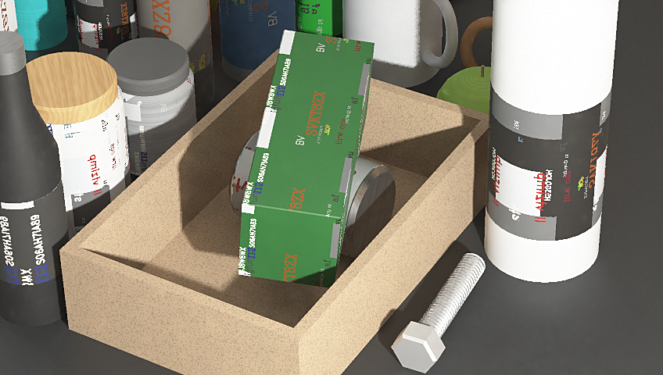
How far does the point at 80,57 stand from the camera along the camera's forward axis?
1552mm

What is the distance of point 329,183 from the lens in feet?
4.811

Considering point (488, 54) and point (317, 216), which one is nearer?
point (317, 216)

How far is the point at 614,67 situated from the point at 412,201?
347mm

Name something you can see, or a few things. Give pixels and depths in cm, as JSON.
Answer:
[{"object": "jar", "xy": [154, 97], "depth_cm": 162.7}, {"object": "bolt", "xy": [438, 317], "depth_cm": 149.6}]

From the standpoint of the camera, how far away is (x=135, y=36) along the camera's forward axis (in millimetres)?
1734

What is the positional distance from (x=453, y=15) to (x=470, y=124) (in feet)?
0.449

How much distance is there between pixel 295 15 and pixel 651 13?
0.322 meters

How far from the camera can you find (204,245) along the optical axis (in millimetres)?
1600

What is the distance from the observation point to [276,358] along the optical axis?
1.424 meters

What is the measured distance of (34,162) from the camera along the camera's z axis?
1450mm

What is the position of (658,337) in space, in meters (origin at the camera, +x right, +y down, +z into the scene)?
(0.239, 0.110, 1.511)

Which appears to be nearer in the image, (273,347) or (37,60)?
(273,347)

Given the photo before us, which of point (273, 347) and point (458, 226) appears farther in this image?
point (458, 226)

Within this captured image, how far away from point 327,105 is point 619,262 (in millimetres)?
259

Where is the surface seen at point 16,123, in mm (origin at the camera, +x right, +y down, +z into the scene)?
(-219, -44, 1438)

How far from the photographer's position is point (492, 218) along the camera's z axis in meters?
1.560

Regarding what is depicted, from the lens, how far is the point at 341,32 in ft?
6.012
